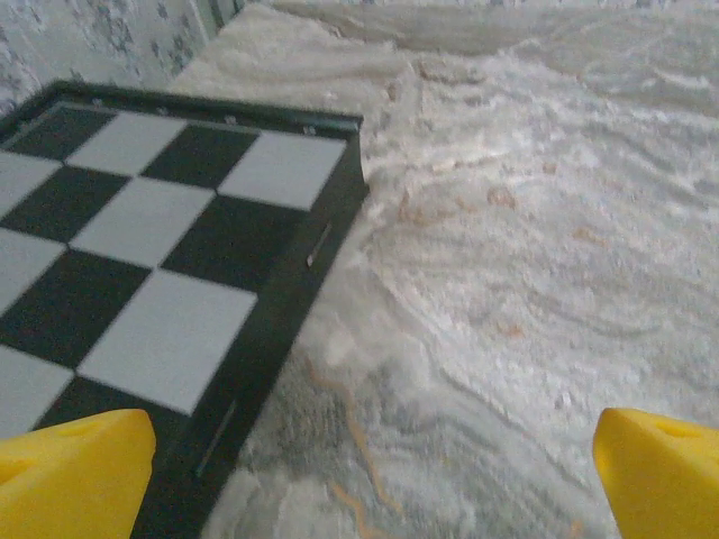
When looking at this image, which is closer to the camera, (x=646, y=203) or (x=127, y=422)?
(x=127, y=422)

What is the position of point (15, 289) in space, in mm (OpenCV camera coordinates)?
(-119, 6, 148)

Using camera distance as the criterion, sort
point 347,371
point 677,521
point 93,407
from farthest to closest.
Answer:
point 347,371
point 93,407
point 677,521

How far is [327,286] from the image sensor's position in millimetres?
189

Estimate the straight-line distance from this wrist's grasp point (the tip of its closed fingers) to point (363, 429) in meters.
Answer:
0.06

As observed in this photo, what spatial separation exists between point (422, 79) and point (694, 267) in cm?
19.2

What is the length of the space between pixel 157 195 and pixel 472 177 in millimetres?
147

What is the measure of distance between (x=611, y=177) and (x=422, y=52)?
0.17m

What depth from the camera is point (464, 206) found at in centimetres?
21.2

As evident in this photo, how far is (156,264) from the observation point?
0.492ft

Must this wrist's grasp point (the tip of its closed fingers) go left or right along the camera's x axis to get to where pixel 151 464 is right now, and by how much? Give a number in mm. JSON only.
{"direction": "left", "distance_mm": 49}

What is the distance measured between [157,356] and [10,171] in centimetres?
13.3

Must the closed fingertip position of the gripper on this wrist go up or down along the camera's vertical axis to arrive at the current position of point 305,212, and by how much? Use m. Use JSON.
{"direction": "up", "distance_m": 0.056}

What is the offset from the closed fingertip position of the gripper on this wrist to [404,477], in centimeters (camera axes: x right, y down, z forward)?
(1.1, 3.1, 4.7)

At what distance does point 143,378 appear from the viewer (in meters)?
0.12

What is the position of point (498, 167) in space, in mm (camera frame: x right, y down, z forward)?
(69, -53, 227)

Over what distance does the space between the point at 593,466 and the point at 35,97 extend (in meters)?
0.30

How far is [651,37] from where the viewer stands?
0.30 meters

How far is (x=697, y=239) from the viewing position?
18.8 cm

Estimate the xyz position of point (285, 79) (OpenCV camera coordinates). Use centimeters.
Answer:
(-5.5, -13.2, 30.4)

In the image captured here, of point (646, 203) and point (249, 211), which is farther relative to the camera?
point (646, 203)

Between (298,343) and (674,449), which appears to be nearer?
(674,449)

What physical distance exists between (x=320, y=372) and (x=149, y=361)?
61mm

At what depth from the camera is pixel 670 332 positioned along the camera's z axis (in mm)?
162

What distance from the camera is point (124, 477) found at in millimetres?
85

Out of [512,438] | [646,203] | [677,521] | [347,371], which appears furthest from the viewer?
[646,203]

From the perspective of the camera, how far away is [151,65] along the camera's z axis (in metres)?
0.37
